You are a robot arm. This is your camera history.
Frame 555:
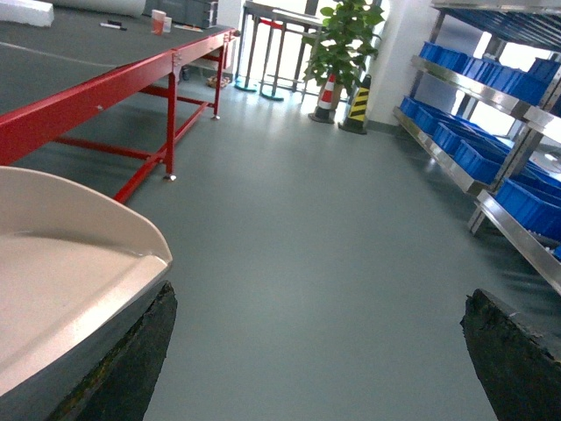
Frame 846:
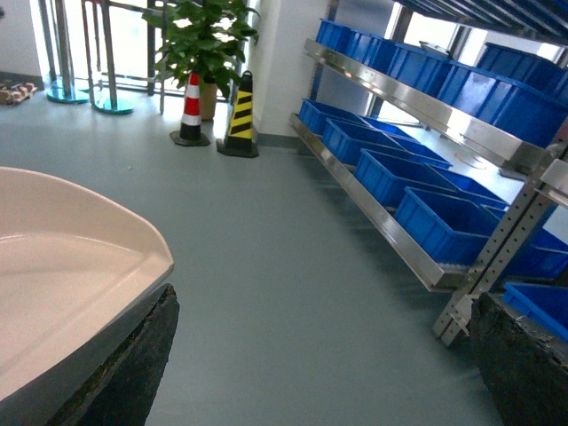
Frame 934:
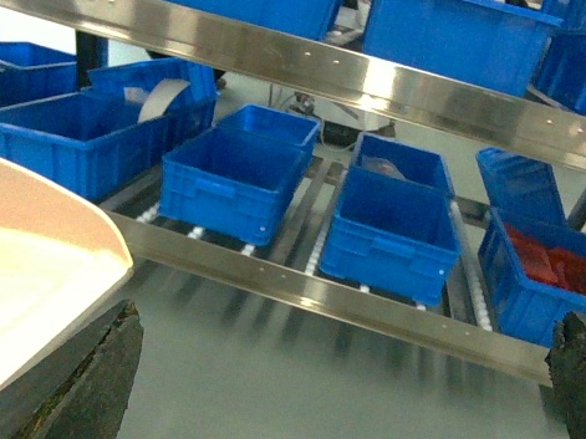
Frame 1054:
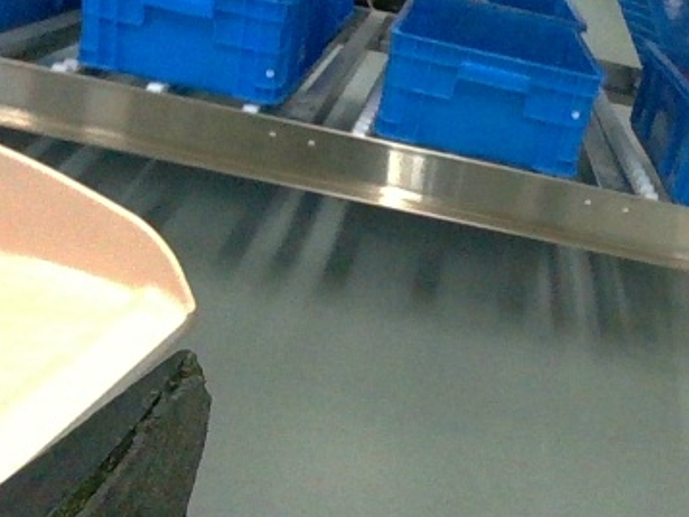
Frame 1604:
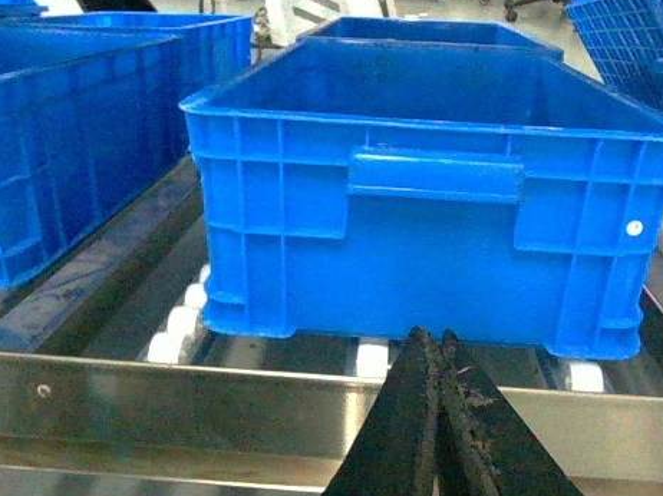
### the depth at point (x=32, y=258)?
Its depth is about 48.5 centimetres.

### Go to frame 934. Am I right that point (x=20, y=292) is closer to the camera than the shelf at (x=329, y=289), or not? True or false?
True

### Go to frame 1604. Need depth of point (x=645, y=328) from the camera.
Looks like 44.3 centimetres.

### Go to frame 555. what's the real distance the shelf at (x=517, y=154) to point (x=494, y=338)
It's about 257.2 centimetres.

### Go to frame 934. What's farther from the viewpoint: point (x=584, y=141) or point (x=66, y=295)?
Point (x=584, y=141) sits farther back.

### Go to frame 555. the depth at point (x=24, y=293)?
It's about 24.2 centimetres away.

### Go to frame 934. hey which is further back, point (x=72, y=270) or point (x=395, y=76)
Point (x=395, y=76), by depth.

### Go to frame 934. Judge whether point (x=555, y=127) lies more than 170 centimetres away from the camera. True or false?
False

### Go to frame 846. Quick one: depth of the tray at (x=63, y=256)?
About 26.5 centimetres from the camera.

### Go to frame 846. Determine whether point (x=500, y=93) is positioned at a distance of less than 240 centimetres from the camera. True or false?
True

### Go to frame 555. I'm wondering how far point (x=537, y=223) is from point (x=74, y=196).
Estimated: 230.8 centimetres.

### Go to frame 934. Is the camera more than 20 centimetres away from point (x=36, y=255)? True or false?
True

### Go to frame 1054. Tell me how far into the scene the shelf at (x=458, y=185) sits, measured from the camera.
Estimated at 111.3 centimetres.

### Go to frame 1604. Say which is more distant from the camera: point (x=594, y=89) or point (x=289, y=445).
Point (x=594, y=89) is farther.

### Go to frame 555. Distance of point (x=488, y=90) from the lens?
That's 241.6 centimetres.

